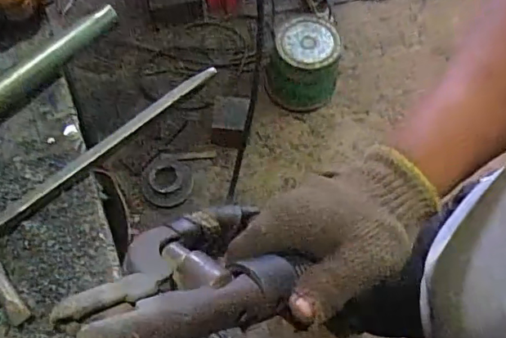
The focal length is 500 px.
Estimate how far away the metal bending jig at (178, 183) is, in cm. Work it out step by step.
Edge pixels: (146, 200), (215, 151)
Real size ≈ 21.7 cm
Apparent size = √((215 - 146)² + (200 - 151)²) = 85 px
Depth = focal length × real size / apparent size = 500 × 21.7 / 85 = 127.6 cm
